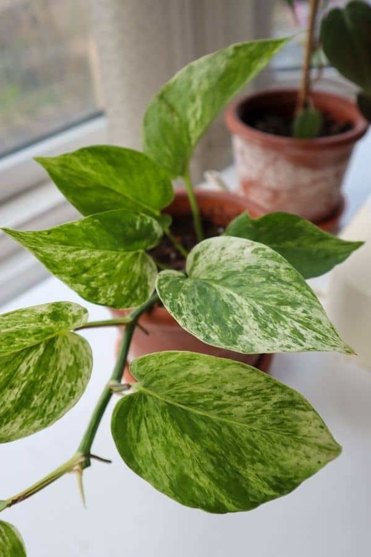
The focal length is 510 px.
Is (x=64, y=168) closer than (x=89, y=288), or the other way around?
(x=89, y=288)

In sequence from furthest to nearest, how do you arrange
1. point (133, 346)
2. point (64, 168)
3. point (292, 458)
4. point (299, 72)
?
point (299, 72) > point (133, 346) > point (64, 168) > point (292, 458)

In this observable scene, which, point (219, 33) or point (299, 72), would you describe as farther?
point (299, 72)

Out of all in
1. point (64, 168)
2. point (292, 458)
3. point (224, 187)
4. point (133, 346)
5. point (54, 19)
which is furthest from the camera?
point (54, 19)

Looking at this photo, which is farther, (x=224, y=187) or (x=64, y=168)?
(x=224, y=187)

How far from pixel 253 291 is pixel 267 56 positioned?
0.22 m

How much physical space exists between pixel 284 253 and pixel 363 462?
223 mm

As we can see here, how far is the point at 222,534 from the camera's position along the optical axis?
0.44 m

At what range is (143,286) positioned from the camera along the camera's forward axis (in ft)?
1.23

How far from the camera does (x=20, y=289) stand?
2.74 feet

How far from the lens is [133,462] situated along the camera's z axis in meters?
0.31

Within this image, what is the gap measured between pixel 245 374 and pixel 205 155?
2.35 feet

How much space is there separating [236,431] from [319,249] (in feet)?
0.57

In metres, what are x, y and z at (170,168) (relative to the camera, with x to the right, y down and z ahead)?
(-0.01, -0.10, 0.48)

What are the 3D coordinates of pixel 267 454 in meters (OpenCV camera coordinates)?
(0.05, 0.10, 0.29)

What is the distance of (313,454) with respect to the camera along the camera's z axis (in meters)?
0.29

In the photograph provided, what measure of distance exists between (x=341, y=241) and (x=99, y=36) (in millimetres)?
469

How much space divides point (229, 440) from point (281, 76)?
3.42 ft

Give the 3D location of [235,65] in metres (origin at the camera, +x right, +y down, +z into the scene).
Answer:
(0.04, -0.17, 0.41)

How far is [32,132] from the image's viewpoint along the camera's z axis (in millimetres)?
874

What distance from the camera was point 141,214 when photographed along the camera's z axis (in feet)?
1.26

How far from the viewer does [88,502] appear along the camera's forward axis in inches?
18.3

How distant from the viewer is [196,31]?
82 cm
